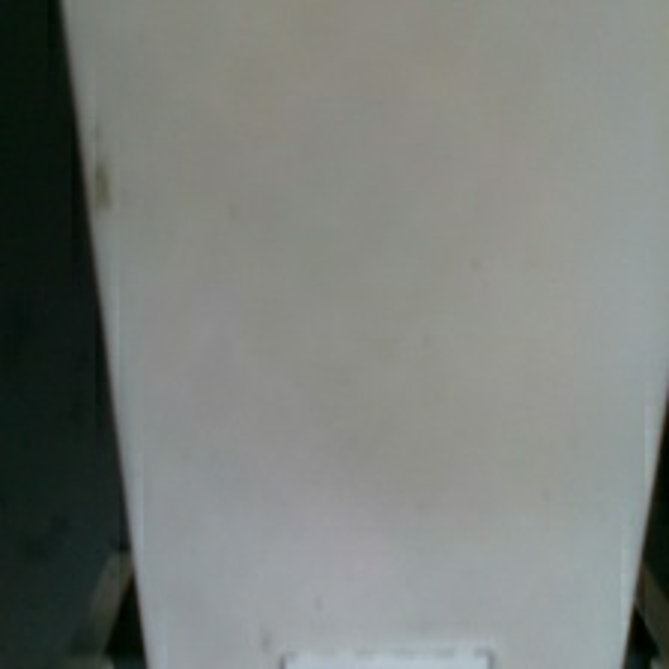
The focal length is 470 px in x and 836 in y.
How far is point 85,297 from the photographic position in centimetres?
20.7

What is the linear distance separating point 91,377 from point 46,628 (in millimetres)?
76

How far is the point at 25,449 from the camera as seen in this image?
211mm

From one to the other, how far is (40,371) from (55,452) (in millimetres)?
22

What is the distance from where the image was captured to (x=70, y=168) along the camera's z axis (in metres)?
0.197

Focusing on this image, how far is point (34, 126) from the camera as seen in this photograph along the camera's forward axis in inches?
7.53

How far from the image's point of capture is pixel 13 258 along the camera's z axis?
19.7cm

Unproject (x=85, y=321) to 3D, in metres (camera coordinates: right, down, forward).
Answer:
(-0.112, -0.002, 0.209)

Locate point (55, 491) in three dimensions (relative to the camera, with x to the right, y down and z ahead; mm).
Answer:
(-131, 42, 218)

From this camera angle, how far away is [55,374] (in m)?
0.209

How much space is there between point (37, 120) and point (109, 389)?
2.72 inches

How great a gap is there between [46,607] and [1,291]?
88 millimetres

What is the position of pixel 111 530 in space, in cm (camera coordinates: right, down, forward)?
(-10.9, 5.4, 22.8)

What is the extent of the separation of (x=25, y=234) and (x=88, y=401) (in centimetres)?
4.7

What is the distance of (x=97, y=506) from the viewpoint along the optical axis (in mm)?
224

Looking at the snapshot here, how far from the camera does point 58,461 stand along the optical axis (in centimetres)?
21.6

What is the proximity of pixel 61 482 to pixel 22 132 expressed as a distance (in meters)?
0.088

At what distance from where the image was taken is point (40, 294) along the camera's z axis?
20.2 cm
